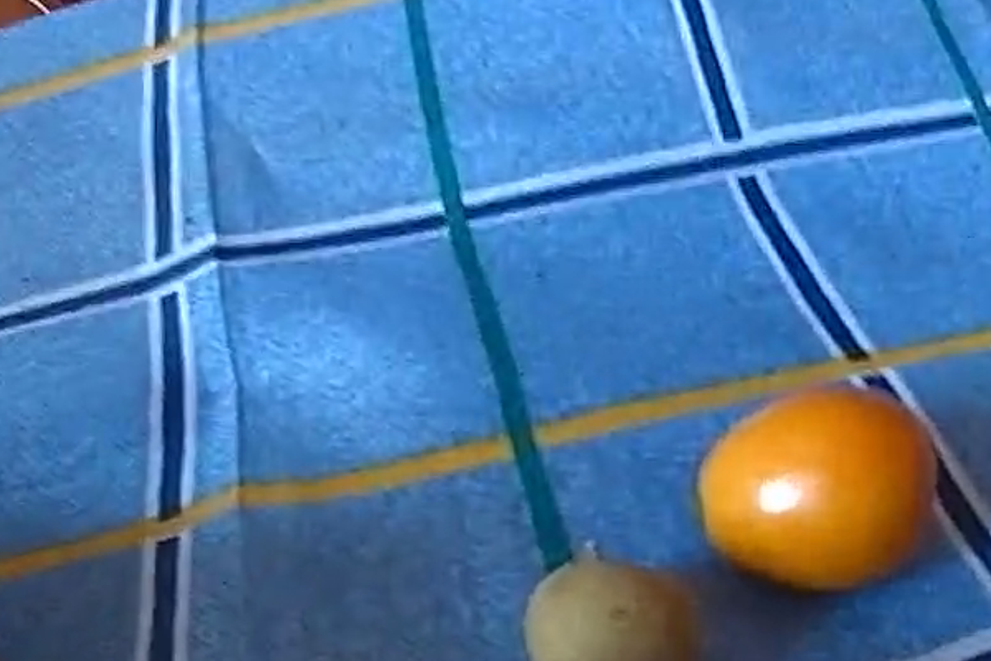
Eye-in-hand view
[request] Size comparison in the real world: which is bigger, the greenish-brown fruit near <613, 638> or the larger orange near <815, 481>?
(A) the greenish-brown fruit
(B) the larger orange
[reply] (B)
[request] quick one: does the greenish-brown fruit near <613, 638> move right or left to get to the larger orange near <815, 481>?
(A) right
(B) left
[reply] (A)
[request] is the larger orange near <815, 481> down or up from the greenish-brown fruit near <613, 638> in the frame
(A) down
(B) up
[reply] (B)
